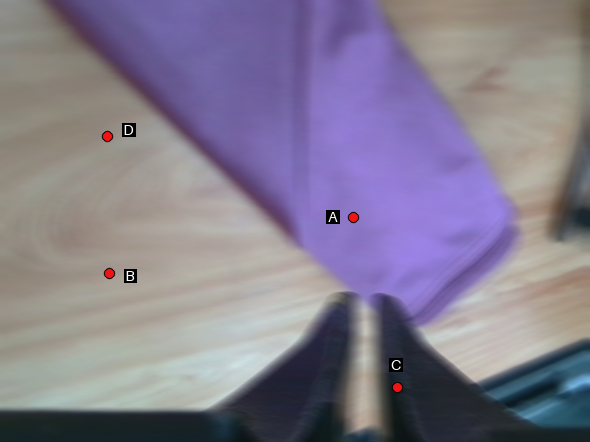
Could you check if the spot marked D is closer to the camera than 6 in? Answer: No
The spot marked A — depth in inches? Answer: Approximately 9.8 in
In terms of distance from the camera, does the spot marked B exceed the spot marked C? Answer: Yes
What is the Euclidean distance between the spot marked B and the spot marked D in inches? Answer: Approximately 2.2 in
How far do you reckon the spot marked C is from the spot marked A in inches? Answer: Approximately 6.5 in
